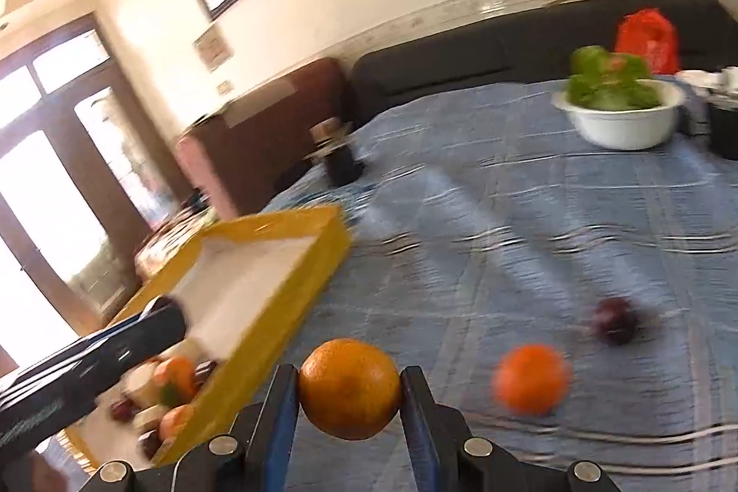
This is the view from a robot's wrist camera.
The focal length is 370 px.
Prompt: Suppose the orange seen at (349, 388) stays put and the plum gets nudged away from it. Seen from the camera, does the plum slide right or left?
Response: right

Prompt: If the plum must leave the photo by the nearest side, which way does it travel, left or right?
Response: right

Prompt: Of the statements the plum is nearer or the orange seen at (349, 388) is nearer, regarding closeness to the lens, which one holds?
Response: the orange is nearer

